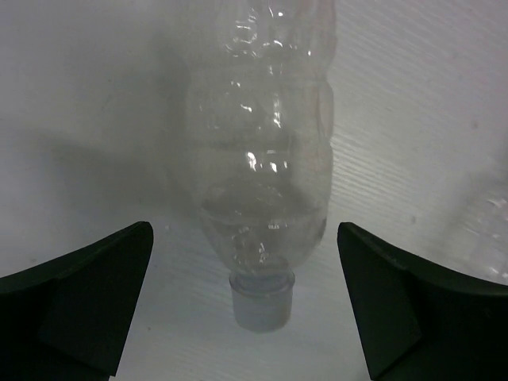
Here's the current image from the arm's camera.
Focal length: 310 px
Distance from the fingertips to the plain bottle at (262, 159): 0.044 metres.
